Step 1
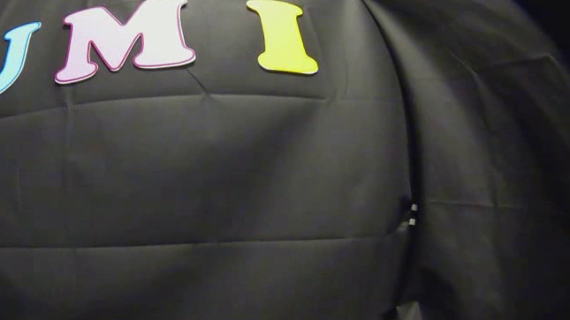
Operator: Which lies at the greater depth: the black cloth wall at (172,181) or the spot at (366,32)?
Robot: The spot at (366,32)
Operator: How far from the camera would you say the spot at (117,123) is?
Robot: Approx. 0.593 m
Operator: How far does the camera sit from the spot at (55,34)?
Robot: Approx. 0.573 m
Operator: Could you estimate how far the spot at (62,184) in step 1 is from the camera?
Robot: Approx. 0.523 m
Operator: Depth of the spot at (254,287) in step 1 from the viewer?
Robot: Approx. 0.637 m
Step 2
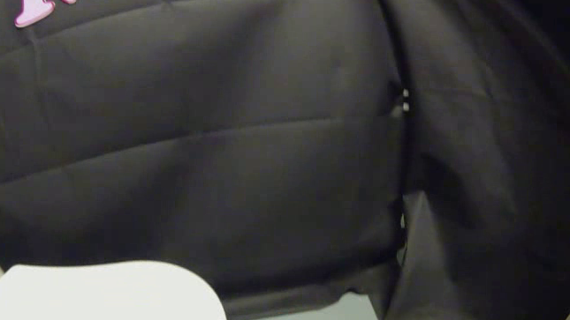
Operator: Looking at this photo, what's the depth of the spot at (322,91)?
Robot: Approx. 0.713 m
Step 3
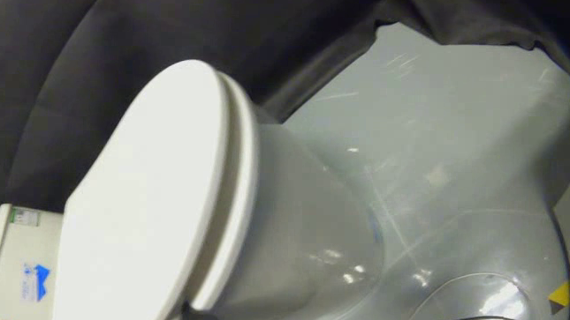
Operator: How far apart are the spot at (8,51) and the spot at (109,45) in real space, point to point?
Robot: Approx. 0.243 m
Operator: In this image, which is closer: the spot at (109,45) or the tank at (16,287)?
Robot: The tank at (16,287)
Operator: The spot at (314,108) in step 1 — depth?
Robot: Approx. 0.755 m
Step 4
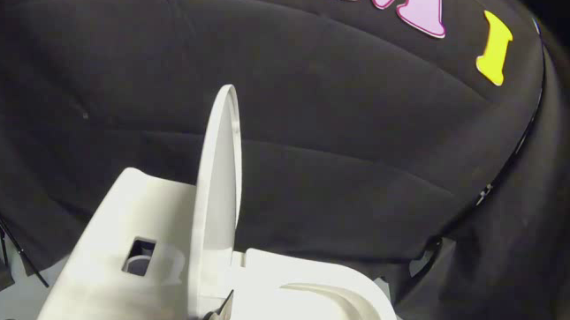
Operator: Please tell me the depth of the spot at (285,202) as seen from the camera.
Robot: Approx. 0.877 m
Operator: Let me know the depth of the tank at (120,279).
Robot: Approx. 0.303 m
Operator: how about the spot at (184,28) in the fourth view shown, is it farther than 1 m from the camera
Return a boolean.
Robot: False
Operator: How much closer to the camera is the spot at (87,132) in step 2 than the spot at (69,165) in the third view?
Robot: 0.085 m
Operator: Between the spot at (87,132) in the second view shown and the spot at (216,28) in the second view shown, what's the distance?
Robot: Approx. 0.413 m
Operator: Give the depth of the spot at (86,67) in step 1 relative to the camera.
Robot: Approx. 0.589 m
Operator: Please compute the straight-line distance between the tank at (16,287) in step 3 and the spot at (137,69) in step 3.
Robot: Approx. 0.598 m
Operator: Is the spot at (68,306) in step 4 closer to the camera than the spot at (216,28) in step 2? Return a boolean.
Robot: True
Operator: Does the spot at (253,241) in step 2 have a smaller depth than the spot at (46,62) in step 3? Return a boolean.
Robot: False
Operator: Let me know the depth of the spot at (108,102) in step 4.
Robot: Approx. 0.575 m
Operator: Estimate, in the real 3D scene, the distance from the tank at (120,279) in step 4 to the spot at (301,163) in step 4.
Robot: Approx. 0.583 m
